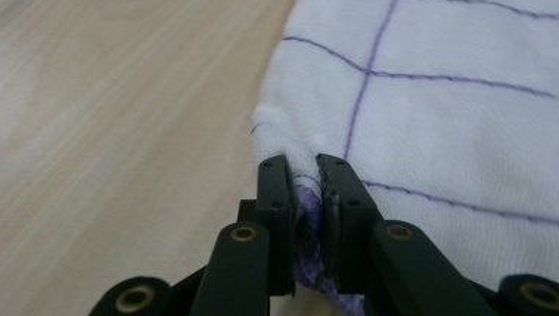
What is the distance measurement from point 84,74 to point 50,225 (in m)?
0.068

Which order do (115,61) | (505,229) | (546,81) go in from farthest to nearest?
(115,61) → (546,81) → (505,229)

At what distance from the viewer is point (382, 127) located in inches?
4.32

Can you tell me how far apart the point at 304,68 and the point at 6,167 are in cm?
12.6

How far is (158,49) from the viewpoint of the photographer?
0.147 meters

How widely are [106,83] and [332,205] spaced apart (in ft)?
0.385

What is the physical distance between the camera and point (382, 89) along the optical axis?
12.0 cm

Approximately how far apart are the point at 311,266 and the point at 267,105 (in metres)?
0.058

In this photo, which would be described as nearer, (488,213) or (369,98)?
(488,213)

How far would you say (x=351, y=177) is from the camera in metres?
0.085

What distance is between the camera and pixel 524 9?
0.444ft

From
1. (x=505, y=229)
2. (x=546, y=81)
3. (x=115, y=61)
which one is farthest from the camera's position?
(x=115, y=61)

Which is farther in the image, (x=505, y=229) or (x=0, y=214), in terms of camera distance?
(x=0, y=214)

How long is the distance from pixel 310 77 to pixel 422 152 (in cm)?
4.8

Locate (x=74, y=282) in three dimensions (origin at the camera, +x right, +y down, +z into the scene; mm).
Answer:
(-71, 43, 109)

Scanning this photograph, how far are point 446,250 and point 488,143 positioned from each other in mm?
37

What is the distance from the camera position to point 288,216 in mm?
72

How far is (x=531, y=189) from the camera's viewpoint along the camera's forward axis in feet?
0.305

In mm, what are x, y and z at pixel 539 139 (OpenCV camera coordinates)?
(80, -6, 99)

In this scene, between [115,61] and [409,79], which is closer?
[409,79]

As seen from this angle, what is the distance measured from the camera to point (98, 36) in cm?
15.2

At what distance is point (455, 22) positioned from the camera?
135mm

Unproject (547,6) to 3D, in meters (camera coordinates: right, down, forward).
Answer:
(0.113, -0.064, 0.136)
